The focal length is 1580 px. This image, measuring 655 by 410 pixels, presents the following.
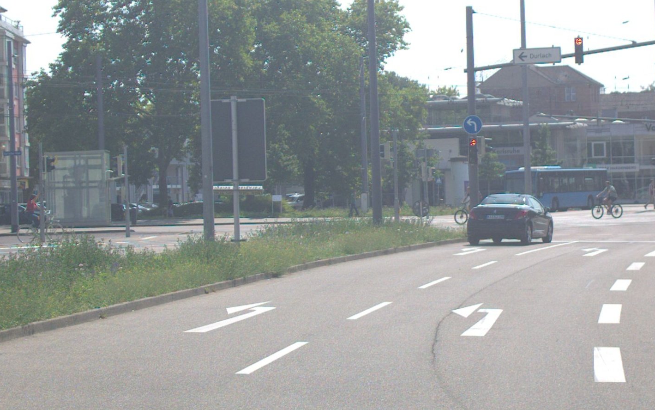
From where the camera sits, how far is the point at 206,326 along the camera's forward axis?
59.8 feet

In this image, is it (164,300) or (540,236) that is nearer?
(164,300)

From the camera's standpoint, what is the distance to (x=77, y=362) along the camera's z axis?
46.3 ft

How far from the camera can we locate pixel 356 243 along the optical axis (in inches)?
1367

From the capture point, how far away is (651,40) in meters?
49.3

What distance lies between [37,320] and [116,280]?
16.7 ft

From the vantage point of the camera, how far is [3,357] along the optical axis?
1462 centimetres

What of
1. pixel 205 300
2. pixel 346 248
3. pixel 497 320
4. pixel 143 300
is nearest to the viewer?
pixel 497 320

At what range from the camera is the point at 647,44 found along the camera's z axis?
162 ft

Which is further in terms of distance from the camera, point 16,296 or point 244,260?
point 244,260

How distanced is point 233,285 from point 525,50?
88.1 ft

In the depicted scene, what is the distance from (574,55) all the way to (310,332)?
33747 mm

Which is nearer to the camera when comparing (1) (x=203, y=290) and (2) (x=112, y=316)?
(2) (x=112, y=316)

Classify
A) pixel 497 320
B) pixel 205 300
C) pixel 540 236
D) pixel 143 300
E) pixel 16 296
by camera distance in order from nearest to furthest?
pixel 16 296, pixel 497 320, pixel 143 300, pixel 205 300, pixel 540 236

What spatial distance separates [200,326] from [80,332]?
1.49m

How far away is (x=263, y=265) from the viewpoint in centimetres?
2644

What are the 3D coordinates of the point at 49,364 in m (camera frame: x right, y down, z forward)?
(-2.47, 1.40, 14.02)

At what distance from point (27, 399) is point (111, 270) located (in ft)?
37.4

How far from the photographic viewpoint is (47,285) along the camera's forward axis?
18.3 meters

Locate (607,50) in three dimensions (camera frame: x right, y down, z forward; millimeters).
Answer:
(8734, -4795, 49437)

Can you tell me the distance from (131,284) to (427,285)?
6.34m

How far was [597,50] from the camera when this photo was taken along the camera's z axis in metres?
49.2

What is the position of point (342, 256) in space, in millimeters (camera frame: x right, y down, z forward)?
(313, 1041, 32169)
